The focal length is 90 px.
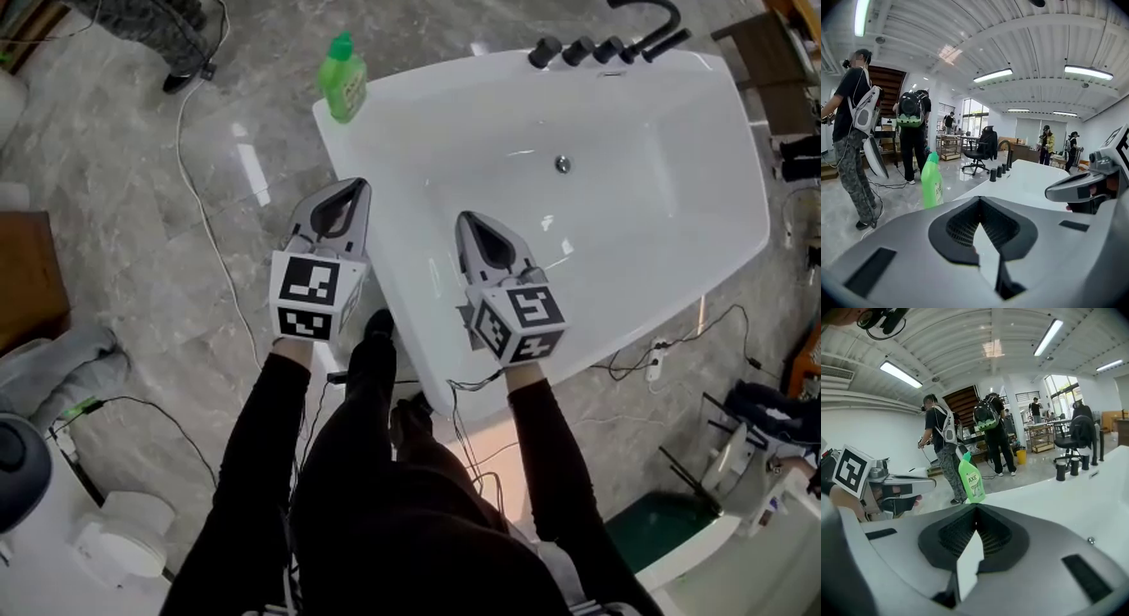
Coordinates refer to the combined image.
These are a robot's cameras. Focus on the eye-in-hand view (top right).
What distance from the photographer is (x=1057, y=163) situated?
3.104m

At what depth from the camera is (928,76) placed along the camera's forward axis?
2068 mm

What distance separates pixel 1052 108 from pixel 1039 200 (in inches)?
196.65

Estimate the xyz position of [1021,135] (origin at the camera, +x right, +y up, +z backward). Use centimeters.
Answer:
(266.2, 105.1, -476.5)

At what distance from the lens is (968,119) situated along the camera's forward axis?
5.009m

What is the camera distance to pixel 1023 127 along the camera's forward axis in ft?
15.355

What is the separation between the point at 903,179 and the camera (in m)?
1.357

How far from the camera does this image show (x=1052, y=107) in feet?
10.491

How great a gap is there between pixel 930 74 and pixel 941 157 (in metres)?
2.638

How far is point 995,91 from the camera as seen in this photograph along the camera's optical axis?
3.276m

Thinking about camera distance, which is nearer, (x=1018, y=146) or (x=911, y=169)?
(x=911, y=169)

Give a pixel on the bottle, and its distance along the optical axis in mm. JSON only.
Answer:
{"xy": [931, 180], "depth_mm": 221}

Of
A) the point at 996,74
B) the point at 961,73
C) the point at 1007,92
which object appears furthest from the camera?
the point at 1007,92

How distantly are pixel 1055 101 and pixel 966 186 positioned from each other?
472.2cm

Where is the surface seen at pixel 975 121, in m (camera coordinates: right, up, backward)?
(0.045, 1.865, -4.961)

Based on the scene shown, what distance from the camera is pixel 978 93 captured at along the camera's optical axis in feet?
12.006

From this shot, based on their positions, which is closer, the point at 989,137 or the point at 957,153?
the point at 989,137

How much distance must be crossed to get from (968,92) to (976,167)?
10.615 feet
